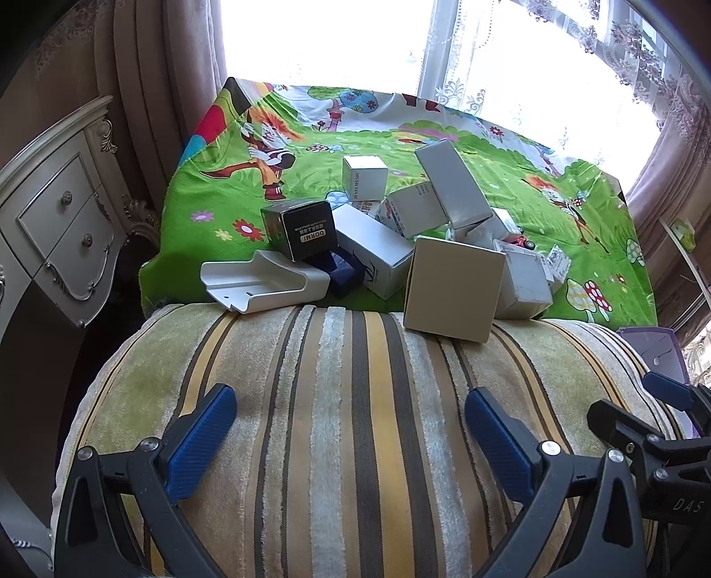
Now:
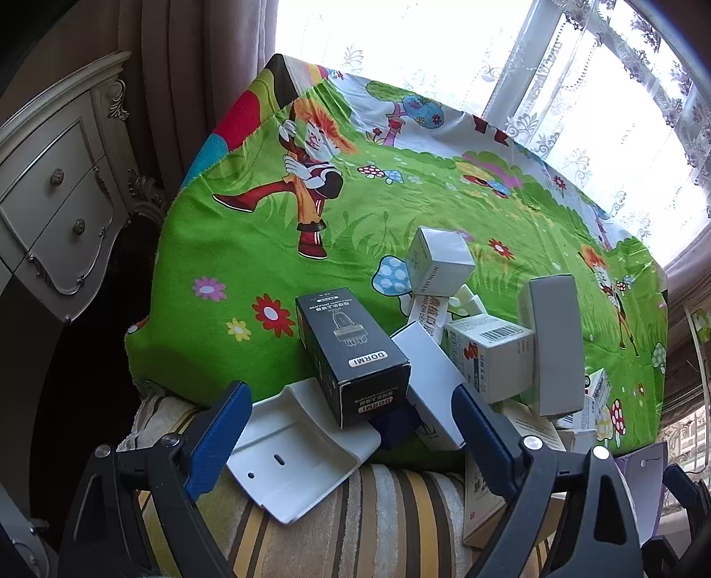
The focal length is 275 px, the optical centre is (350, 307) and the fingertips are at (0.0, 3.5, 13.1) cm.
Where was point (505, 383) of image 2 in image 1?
[419, 220]
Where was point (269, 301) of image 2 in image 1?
[245, 223]
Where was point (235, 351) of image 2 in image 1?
[221, 245]
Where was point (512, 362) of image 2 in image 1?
[418, 202]
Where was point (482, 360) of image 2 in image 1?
[394, 207]
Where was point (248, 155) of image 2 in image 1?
[221, 147]
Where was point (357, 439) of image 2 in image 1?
[307, 271]
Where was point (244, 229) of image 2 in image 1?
[224, 186]
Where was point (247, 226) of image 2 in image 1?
[226, 185]
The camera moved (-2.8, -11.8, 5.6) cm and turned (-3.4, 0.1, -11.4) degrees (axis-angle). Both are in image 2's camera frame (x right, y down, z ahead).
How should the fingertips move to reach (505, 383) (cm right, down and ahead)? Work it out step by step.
Same point in image 1: (419, 220)
Lens distortion: too large to triangulate
Estimated depth ≈ 14.7 cm
Right of the camera ≈ 9.7 cm
Down from the camera ≈ 4.7 cm
Offset = (right, down, depth) − fingertips = (9.7, 4.7, 14.7) − (0.0, 3.5, 13.1) = (9.7, 1.2, 1.6) cm
Between the fingers? no
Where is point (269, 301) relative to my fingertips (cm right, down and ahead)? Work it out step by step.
Same point in image 1: (245, 223)
Lens distortion: too large to triangulate
Estimated depth ≈ 19.9 cm
Right of the camera ≈ -6.0 cm
Down from the camera ≈ -0.5 cm
Offset = (right, down, depth) − fingertips = (-6.0, -0.5, 19.9) − (0.0, 3.5, 13.1) = (-6.0, -4.0, 6.8) cm
Between the fingers? no
